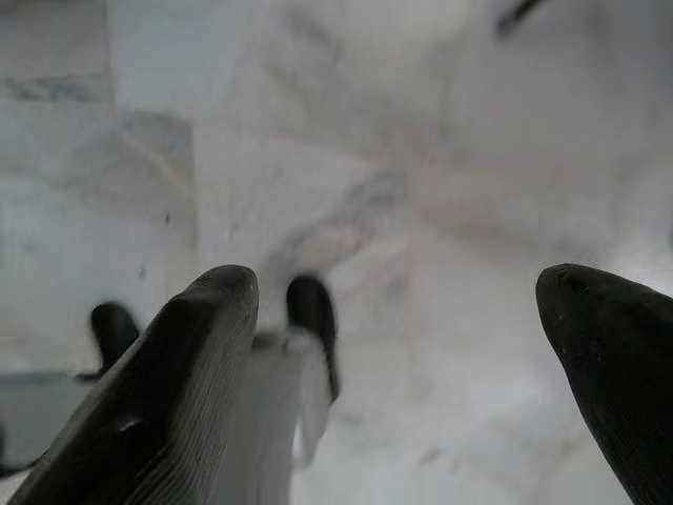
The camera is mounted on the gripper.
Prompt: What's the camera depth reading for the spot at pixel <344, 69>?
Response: 63.5 cm

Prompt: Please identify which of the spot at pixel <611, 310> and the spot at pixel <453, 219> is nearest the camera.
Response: the spot at pixel <611, 310>

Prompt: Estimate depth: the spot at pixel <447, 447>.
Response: 66.1 cm

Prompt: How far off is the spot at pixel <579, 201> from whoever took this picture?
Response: 64.1 cm

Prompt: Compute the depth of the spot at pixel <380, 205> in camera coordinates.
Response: 64.0 cm

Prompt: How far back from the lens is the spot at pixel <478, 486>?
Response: 66.6 cm

